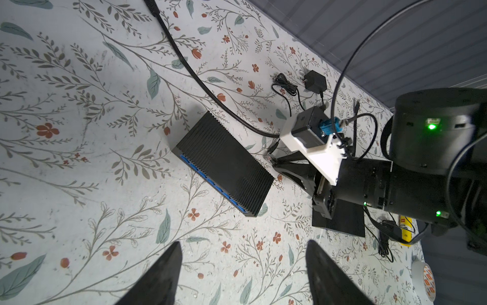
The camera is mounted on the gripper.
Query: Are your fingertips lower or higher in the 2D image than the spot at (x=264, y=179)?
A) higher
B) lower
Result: B
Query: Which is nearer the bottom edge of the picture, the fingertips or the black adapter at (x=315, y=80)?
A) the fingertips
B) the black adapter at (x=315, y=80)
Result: A
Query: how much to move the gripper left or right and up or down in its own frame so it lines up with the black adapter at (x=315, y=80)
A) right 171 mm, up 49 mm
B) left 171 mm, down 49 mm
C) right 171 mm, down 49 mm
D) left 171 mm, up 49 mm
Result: A
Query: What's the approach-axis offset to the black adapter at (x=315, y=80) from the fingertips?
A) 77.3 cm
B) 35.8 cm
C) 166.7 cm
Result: B
